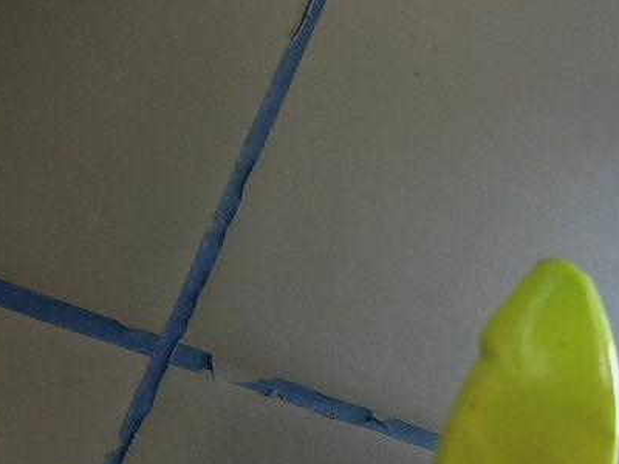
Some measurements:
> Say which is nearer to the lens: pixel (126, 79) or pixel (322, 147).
Pixel (126, 79)
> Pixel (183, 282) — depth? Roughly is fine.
Roughly 34 centimetres
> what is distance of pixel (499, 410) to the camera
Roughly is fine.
Roughly 13 centimetres
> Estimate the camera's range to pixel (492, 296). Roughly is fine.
Roughly 44 centimetres
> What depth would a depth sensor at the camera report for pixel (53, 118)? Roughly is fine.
Roughly 31 centimetres
